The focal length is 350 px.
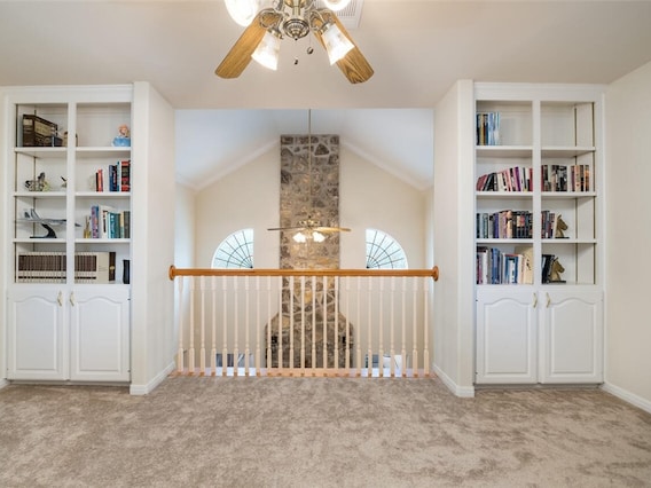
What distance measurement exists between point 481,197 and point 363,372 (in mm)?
1790

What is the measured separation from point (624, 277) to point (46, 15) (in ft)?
13.2

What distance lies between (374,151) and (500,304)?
14.1ft

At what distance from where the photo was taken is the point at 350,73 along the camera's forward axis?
1594 mm

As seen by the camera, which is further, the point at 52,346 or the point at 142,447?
the point at 52,346

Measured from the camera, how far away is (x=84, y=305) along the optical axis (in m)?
2.61

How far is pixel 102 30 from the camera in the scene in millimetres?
1943

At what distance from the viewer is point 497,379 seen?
2718mm

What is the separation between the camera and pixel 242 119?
5130 millimetres

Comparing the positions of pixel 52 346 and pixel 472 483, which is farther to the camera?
pixel 52 346

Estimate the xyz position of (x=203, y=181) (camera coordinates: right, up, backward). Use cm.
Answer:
(-237, 121, -664)

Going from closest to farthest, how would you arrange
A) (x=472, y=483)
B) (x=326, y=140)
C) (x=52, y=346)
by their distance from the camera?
(x=472, y=483)
(x=52, y=346)
(x=326, y=140)

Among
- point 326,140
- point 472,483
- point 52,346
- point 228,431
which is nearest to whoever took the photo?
point 472,483

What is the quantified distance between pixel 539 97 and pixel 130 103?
126 inches

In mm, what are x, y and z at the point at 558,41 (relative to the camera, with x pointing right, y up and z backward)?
(1400, 1219, -2169)

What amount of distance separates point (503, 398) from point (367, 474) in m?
1.43

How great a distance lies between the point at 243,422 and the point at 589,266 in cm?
287

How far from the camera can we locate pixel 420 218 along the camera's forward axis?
22.5 ft

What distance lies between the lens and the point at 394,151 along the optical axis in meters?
5.87

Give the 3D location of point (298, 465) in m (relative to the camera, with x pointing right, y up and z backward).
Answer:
(-0.14, -1.12, -1.76)

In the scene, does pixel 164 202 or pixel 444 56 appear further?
pixel 164 202

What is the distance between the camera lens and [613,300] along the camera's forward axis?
2723 mm

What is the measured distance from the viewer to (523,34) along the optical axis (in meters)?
2.10
